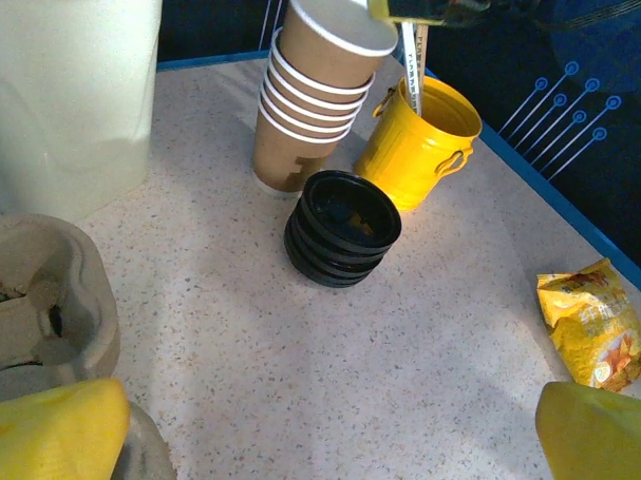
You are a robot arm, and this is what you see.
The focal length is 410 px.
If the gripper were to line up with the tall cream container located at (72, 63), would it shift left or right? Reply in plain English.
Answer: To grasp the tall cream container located at (72, 63), the jaws have to slide left.
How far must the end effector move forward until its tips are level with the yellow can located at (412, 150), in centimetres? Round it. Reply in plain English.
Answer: Ignoring sideways offset, the yellow can located at (412, 150) is ahead of the fingertips along the gripper's axis by 34 centimetres.
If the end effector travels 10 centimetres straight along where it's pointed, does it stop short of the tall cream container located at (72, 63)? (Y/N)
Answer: Y
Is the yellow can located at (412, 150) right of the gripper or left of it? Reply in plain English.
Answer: Relative to my fingers, the yellow can located at (412, 150) is on my right.
